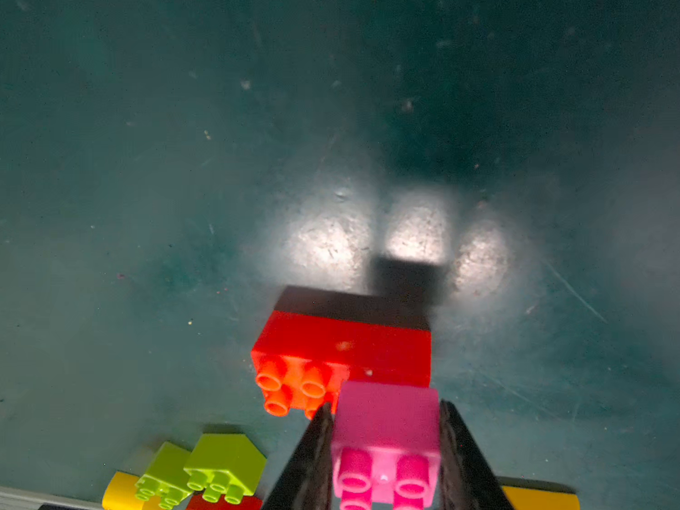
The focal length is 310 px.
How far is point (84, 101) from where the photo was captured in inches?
3.97

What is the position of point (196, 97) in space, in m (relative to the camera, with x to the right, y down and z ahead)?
(-0.040, -0.042, 0.091)

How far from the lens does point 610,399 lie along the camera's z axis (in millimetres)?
116

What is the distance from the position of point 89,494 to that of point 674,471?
1.645 ft

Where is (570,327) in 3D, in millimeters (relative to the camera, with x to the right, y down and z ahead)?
(83, 24, 102)

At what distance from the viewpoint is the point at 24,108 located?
10.8 cm

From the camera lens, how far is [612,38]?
5.9 cm

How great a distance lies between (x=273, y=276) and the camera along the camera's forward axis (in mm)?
122

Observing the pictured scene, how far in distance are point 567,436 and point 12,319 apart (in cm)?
29.2

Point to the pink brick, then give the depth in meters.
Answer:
(385,434), 0.086 meters

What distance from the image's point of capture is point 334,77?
7.8cm

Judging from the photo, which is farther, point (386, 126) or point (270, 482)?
point (270, 482)

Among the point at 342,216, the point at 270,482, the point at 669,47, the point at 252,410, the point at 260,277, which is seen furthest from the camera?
the point at 270,482

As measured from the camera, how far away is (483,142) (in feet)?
0.253

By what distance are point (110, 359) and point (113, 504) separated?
176 millimetres

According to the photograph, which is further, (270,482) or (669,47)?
(270,482)

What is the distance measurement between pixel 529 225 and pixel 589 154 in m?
0.022

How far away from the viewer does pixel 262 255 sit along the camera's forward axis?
118 millimetres
